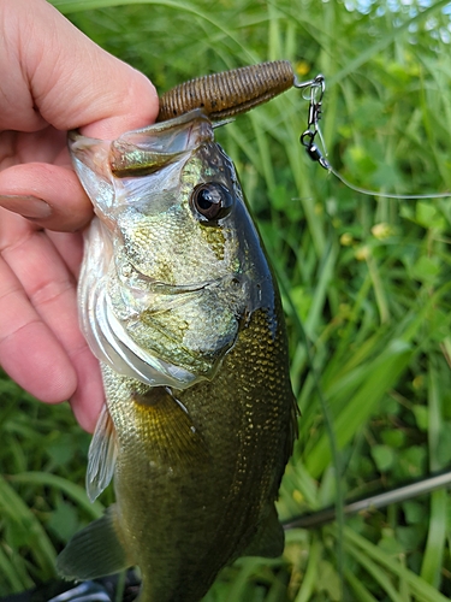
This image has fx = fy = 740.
Prompt: Tell me the distance between the camera and the soft plastic worm lure at <229, 90>. Reply in plain English.
Response: I'd estimate 20.9 cm.

Prompt: How wide must the gripper open to fit around the soft plastic worm lure at <229, 90>? Reply in plain English.
Response: I'd estimate 1.3 cm.

